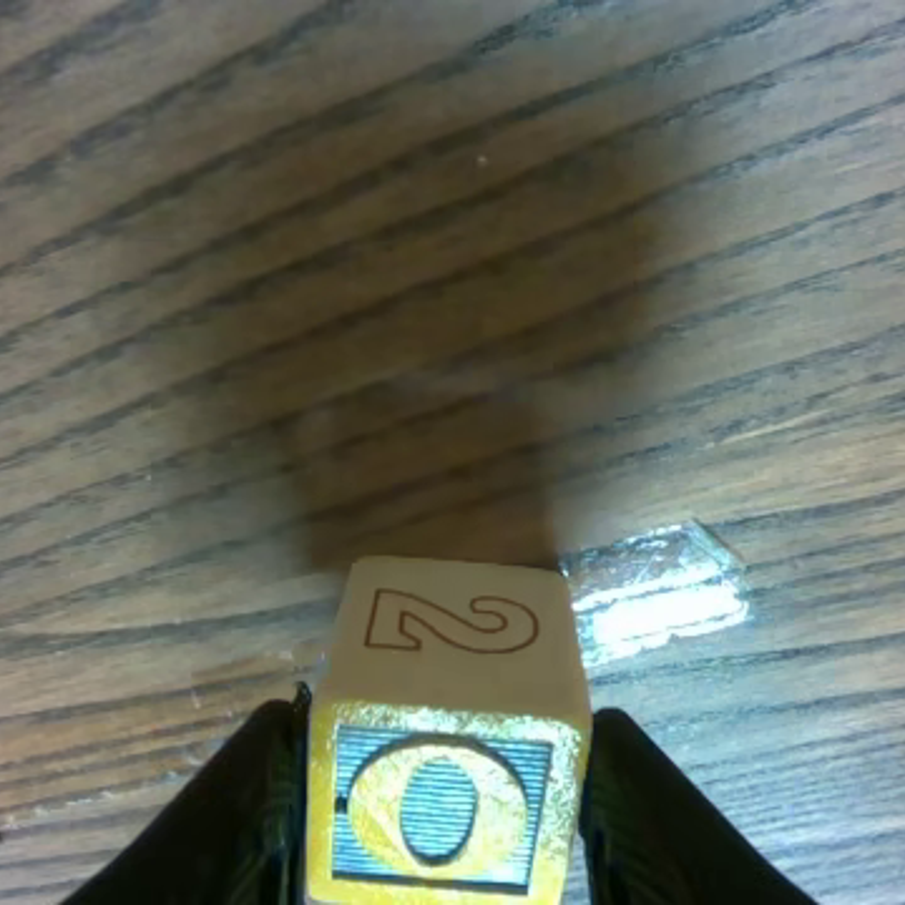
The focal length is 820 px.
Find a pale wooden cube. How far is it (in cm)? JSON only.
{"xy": [453, 695], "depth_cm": 8.8}
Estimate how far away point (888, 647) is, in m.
0.115
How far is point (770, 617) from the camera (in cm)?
11.4
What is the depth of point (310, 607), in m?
0.116
